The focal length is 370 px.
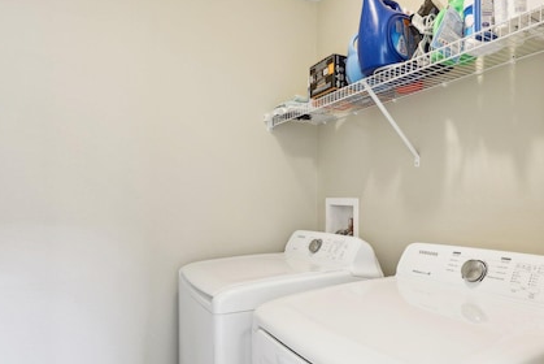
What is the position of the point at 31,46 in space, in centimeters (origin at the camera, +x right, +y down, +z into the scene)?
(-101, -57, 176)

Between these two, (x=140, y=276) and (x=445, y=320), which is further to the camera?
(x=140, y=276)

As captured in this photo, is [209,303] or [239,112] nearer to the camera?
[209,303]

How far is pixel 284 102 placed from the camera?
223 centimetres

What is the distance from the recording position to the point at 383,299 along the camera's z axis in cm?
105

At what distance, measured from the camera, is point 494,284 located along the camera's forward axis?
1.04m

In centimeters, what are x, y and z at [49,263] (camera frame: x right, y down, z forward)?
(-96, 36, 172)

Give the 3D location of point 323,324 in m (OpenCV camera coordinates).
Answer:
(0.13, 0.35, 0.86)

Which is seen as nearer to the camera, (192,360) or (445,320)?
(445,320)

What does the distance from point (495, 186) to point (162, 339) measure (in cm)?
168

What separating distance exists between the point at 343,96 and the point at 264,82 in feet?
2.28

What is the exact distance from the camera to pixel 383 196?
5.80 ft

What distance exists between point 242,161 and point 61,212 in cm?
88

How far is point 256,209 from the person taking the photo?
6.98 ft

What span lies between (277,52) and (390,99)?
872mm

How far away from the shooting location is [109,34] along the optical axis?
189 cm

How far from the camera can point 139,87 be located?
1924mm

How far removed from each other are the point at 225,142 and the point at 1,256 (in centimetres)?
110

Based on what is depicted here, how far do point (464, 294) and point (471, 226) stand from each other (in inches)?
13.5

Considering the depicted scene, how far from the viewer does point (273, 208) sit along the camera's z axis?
7.12ft

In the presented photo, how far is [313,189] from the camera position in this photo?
7.52 ft

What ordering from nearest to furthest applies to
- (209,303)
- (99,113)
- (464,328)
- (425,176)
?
(464,328), (209,303), (425,176), (99,113)

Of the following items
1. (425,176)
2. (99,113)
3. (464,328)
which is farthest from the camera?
(99,113)
